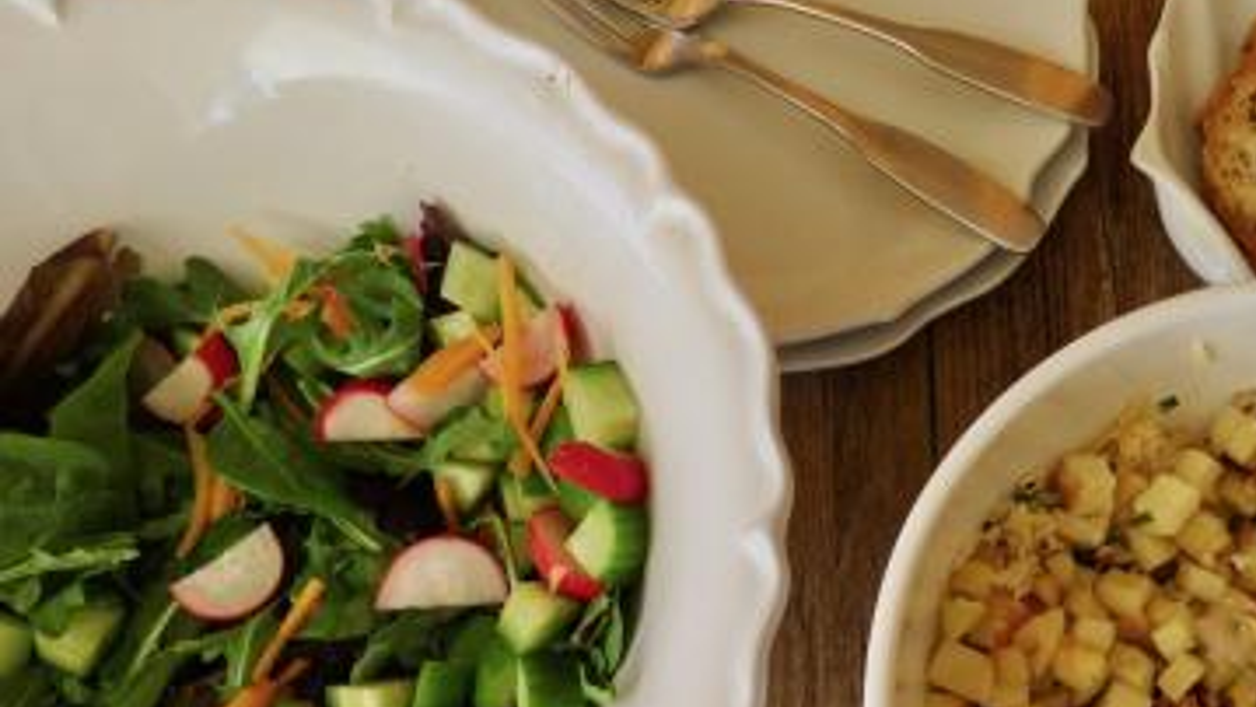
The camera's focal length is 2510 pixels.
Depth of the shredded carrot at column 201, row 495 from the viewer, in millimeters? 766
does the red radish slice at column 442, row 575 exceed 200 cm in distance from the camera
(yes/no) no
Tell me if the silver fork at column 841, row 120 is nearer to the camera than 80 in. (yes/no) yes
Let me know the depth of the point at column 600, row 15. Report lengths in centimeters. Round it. 85
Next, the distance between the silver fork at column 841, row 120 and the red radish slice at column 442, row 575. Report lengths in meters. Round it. 0.21
